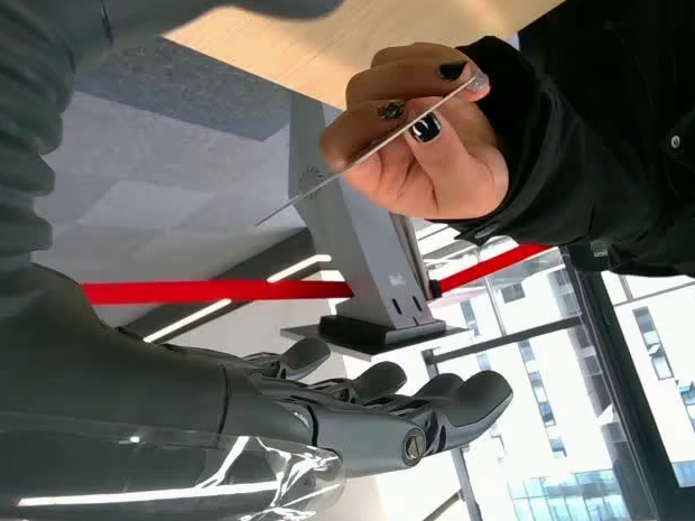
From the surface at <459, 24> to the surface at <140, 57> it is 1.332 meters.
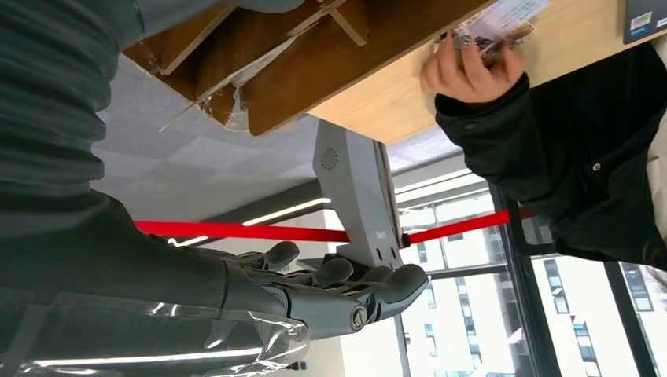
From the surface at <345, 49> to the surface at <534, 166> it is 0.513 meters.
